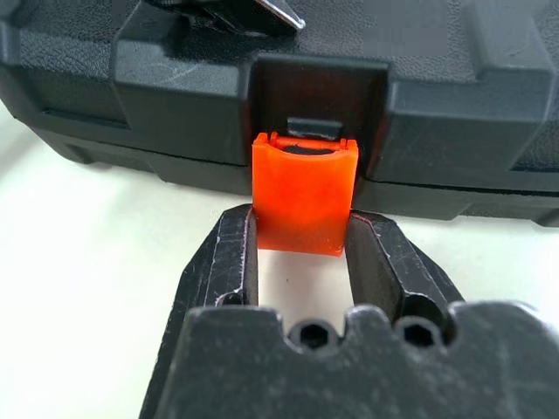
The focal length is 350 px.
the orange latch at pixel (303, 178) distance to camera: 0.090 metres
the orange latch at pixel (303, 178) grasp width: 0.026 metres
